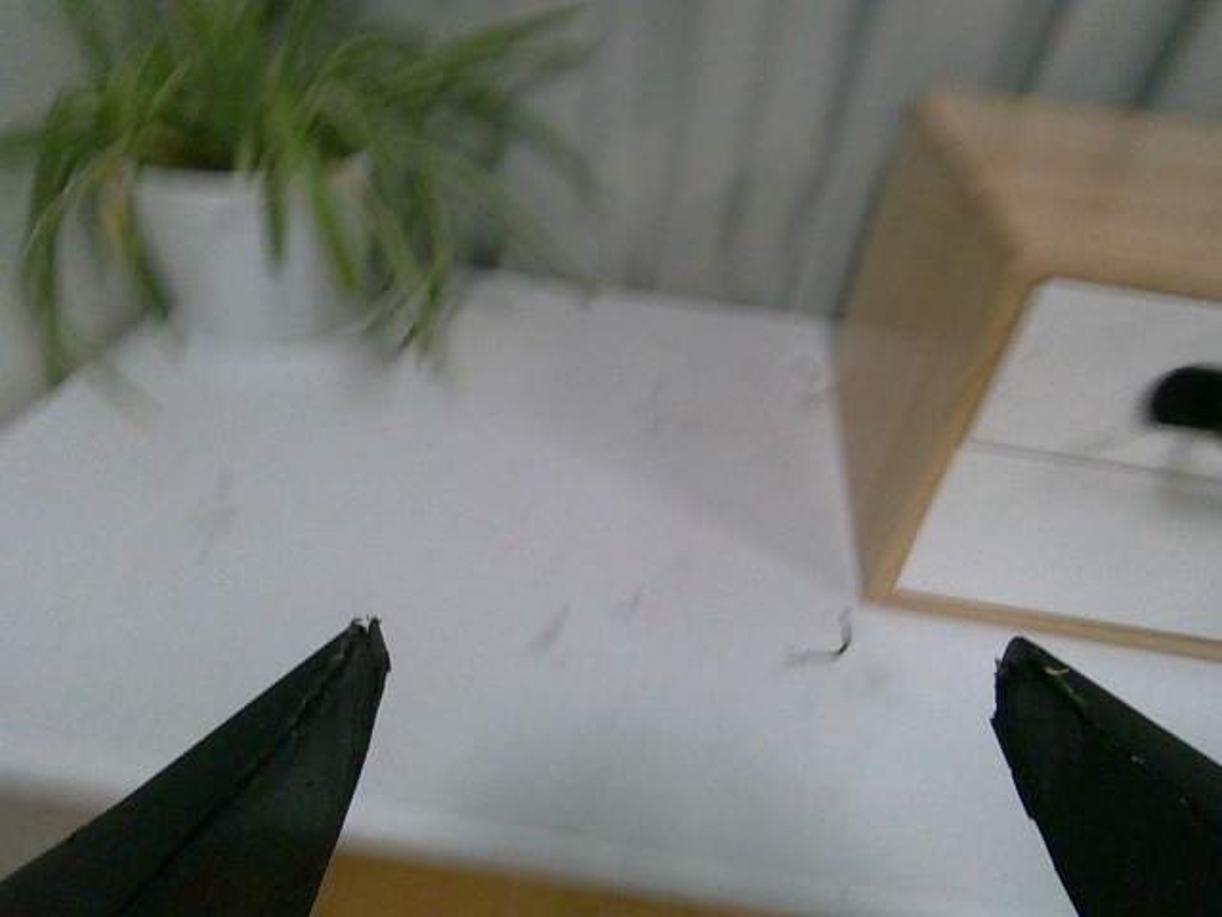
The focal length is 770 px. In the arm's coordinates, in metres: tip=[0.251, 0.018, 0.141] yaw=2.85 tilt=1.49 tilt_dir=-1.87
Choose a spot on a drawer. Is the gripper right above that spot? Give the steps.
Drawer: at (1093, 344)
Going straight down, the gripper lands: below the image
Gap right in the image: about 0.186 m
Gap up in the image: about 0.203 m
Image right, in the arm's axes = (cos(yaw), sin(yaw)) = (cos(2.85), sin(2.85)) = (-0.958, 0.287)
Image up, in the arm's axes = (-sin(yaw), cos(yaw)) = (-0.287, -0.958)
Move = gap right * image right + gap up * image up = 0.186 * (-0.958, 0.287) + 0.203 * (-0.287, -0.958) = (-0.236, -0.141) m
Target = tip + move = (0.251, 0.018) + (-0.236, -0.141) = (0.015, -0.123) m
Length of the move = sqrt((-0.236)^2 + (-0.141)^2) = 0.275 m
Lined up (within 0.02 m)? 0.275 >= 0.02, so no
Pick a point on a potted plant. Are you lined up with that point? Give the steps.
Potted plant: at (291, 138)
Going straight down, the gripper lands: below the image
Gap right in the image: about -0.194 m
Gap up in the image: about 0.401 m
Image right, in the arm's axes = (cos(yaw), sin(yaw)) = (cos(2.85), sin(2.85)) = (-0.958, 0.287)
Image up, in the arm's axes = (-sin(yaw), cos(yaw)) = (-0.287, -0.958)
Move = gap right * image right + gap up * image up = -0.194 * (-0.958, 0.287) + 0.401 * (-0.287, -0.958) = (0.071, -0.440) m
Target = tip + move = (0.251, 0.018) + (0.071, -0.440) = (0.322, -0.422) m
Length of the move = sqrt(0.071^2 + (-0.440)^2) = 0.446 m
Lined up (within 0.02 m)? 0.446 >= 0.02, so no
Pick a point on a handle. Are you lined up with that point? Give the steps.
Handle: at (1186, 400)
Going straight down, the gripper lands: below the image
Gap right in the image: about 0.231 m
Gap up in the image: about 0.198 m
Image right, in the arm's axes = (cos(yaw), sin(yaw)) = (cos(2.85), sin(2.85)) = (-0.958, 0.287)
Image up, in the arm's axes = (-sin(yaw), cos(yaw)) = (-0.287, -0.958)
Move = gap right * image right + gap up * image up = 0.231 * (-0.958, 0.287) + 0.198 * (-0.287, -0.958) = (-0.278, -0.123) m
Target = tip + move = (0.251, 0.018) + (-0.278, -0.123) = (-0.027, -0.105) m
Length of the move = sqrt((-0.278)^2 + (-0.123)^2) = 0.304 m
Lined up (within 0.02 m)? 0.304 >= 0.02, so no
